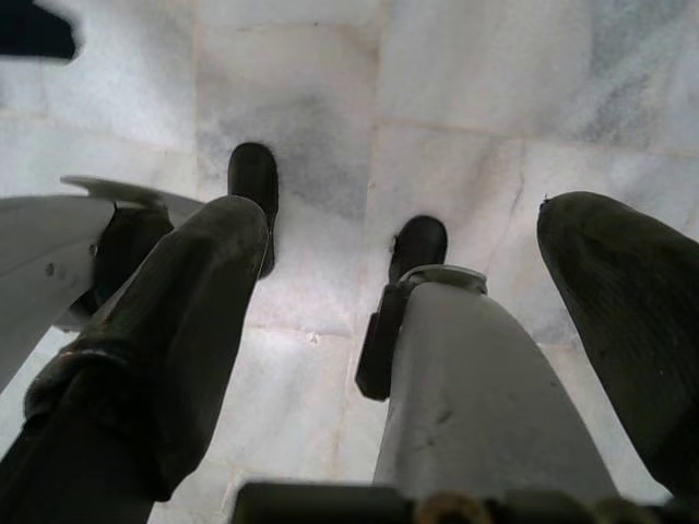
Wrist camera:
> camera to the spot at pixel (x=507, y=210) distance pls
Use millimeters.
598
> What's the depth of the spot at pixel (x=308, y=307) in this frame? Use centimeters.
65.1
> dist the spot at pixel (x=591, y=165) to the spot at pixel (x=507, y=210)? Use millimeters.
120
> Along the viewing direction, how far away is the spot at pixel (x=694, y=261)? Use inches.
2.5
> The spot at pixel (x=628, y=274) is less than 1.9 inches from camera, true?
no
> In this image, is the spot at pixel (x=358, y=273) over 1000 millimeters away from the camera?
no
